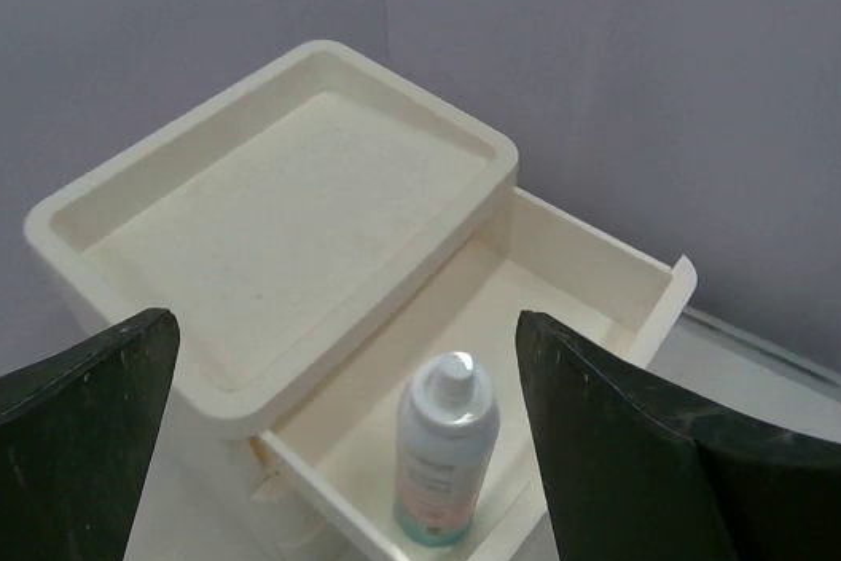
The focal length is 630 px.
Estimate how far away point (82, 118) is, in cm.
48.5
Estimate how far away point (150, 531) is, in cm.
51.5
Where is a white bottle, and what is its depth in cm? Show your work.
Pixel: (449, 423)
Edges: (398, 447), (491, 451)
Size in the image = √((491 − 398)² + (451 − 447)²) = 93 px
Real size ≈ 3.9 cm
Distance from the camera = focal length × real size ÷ size in the image = 630 × 3.9 ÷ 93 = 26.4 cm
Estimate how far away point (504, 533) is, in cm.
28.7
